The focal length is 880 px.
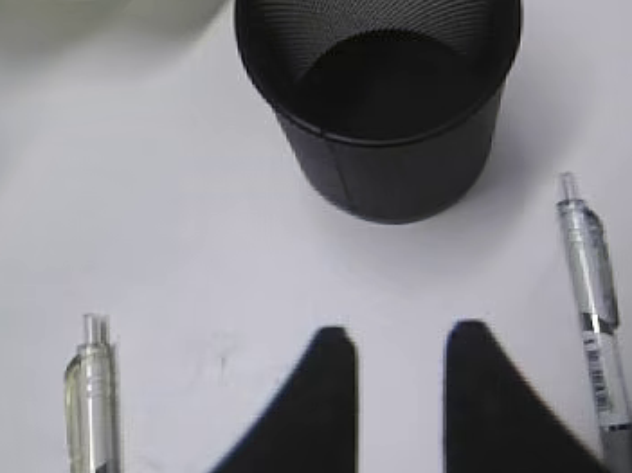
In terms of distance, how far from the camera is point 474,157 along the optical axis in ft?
0.95

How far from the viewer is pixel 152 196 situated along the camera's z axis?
0.34m

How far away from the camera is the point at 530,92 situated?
333 mm

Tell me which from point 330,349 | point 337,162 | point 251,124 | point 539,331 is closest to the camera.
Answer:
point 330,349

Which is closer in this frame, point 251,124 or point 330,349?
point 330,349

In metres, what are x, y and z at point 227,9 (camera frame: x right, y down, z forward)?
(-0.035, -0.091, 0.356)

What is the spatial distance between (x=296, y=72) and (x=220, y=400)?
0.12m

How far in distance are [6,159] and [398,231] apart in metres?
0.15

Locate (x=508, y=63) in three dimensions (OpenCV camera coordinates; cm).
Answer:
(5.3, -4.8, 24.0)

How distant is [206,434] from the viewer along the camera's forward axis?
1.050 ft

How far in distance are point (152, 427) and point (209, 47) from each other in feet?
0.48

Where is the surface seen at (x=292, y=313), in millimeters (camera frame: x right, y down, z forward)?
(-8, 28, 325)

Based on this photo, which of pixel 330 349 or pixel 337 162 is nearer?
pixel 330 349

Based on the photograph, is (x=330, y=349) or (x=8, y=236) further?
(x=8, y=236)

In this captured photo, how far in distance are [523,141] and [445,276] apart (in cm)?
6.0

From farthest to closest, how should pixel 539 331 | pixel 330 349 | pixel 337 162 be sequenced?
pixel 539 331 > pixel 337 162 > pixel 330 349

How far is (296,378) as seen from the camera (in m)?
0.10

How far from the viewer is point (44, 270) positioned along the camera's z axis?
0.34 metres

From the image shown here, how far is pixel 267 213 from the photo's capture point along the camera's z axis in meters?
0.34

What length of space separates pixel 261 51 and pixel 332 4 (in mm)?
51

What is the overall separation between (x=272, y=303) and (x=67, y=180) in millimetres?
92

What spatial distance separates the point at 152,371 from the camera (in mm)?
327

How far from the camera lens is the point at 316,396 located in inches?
3.85
